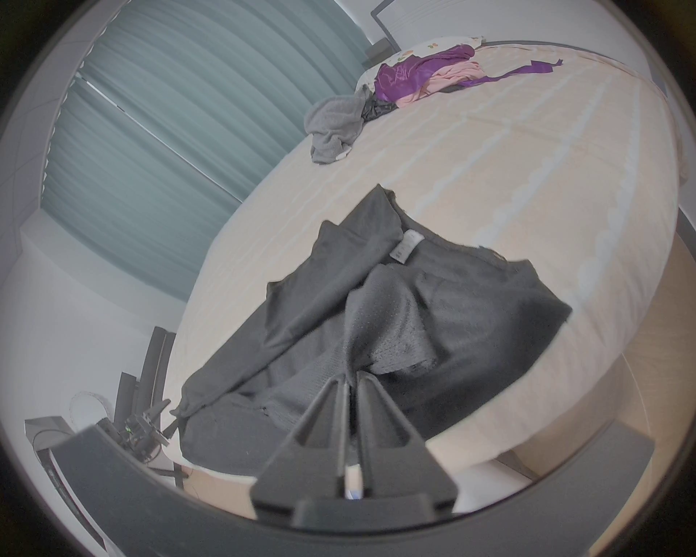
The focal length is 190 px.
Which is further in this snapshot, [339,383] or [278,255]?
[278,255]

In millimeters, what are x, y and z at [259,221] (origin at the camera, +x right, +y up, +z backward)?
(-280, 182, -549)

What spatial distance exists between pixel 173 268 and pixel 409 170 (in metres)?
2.449

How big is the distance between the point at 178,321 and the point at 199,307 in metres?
1.984

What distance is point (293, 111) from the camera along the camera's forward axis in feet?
3.523

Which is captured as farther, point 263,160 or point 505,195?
point 263,160

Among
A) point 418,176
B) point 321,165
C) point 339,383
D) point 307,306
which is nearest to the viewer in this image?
point 339,383

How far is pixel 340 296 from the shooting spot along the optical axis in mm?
149

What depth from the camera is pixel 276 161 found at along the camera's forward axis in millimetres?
1282

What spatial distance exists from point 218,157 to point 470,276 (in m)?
1.755

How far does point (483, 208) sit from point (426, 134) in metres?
0.190

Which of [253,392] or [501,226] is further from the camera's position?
[253,392]

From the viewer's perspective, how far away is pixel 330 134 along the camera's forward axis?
0.345 metres

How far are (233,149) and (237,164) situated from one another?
118 mm

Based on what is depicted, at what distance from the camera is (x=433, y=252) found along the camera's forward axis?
0.140 metres

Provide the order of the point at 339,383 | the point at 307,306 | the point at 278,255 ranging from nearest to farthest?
1. the point at 339,383
2. the point at 307,306
3. the point at 278,255

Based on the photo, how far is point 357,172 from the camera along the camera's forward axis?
29.0 cm

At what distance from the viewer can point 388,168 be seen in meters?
0.242

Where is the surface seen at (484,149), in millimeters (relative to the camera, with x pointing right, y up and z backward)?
(152, 143, -154)

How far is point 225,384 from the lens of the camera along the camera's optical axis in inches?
8.40

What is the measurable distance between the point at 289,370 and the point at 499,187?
0.846ft

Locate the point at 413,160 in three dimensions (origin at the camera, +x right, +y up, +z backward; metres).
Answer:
(0.089, 0.159, -0.219)

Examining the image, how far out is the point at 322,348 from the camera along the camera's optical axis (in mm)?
155
